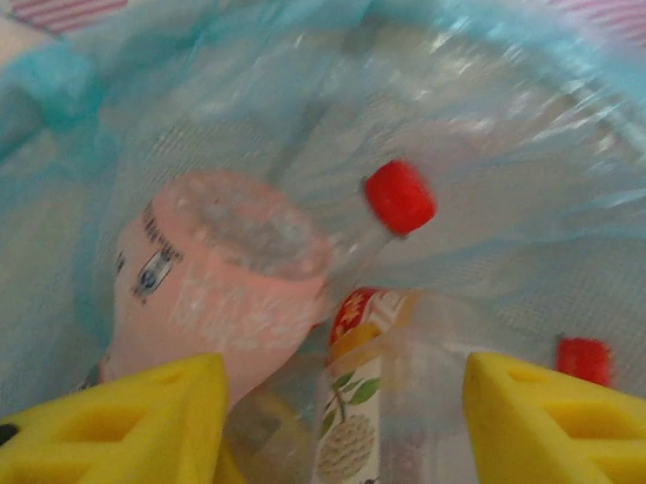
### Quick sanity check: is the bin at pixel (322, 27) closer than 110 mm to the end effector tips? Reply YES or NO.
YES.

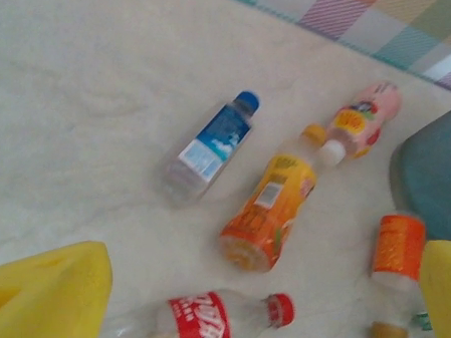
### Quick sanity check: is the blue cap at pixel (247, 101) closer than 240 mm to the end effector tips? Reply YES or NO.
NO.

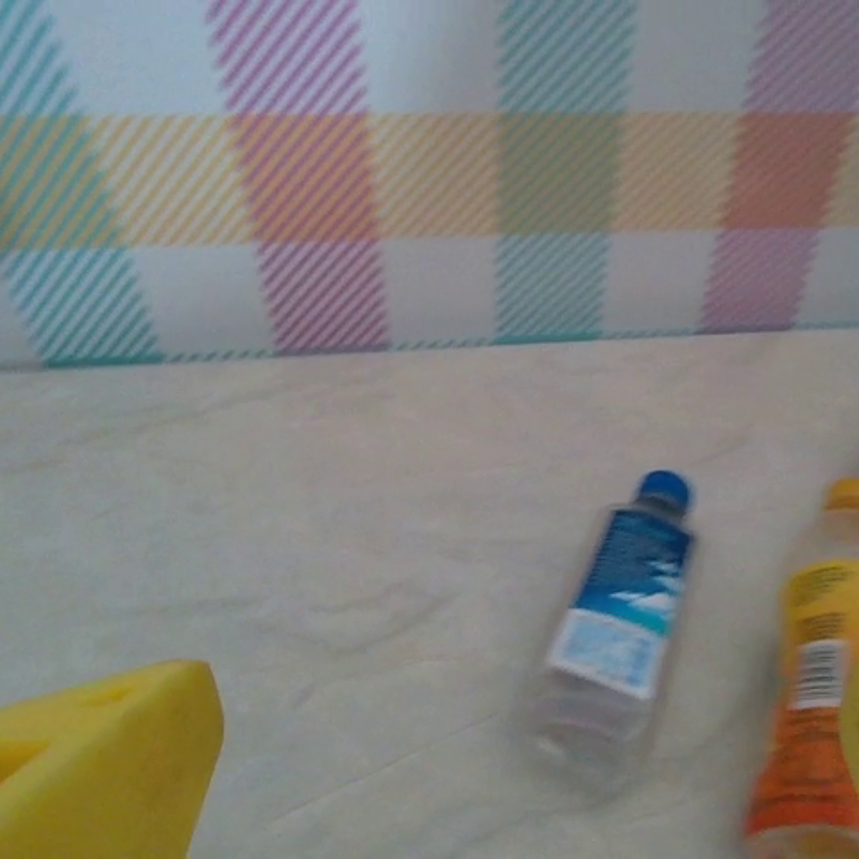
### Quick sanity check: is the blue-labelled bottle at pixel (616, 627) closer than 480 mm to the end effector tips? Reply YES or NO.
YES.

